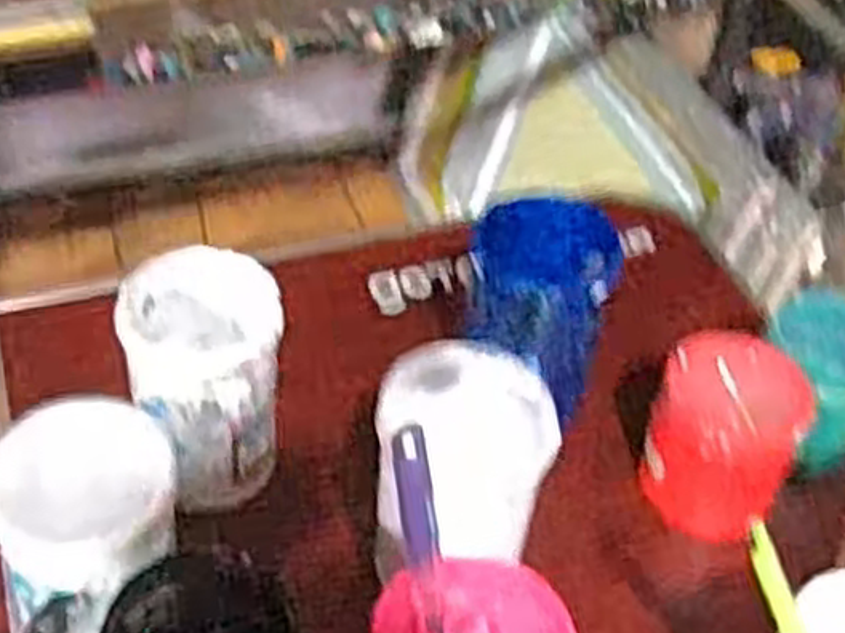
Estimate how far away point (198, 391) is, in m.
0.675
